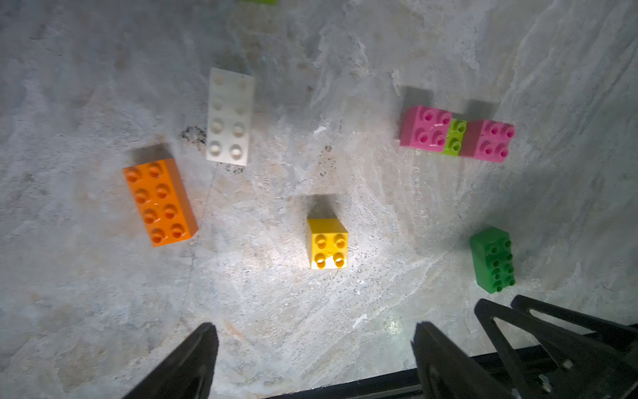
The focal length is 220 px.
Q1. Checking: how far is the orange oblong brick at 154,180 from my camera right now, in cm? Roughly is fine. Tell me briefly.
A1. In this image, the depth of the orange oblong brick at 154,180 is roughly 18 cm.

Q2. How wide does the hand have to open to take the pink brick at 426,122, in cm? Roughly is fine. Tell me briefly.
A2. In reality, the pink brick at 426,122 is 4 cm wide.

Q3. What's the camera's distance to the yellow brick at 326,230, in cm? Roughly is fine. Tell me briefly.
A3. The z-distance from the camera to the yellow brick at 326,230 is 20 cm.

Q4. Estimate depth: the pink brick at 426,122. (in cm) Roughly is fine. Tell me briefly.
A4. Looking through the camera, the pink brick at 426,122 is about 19 cm away.

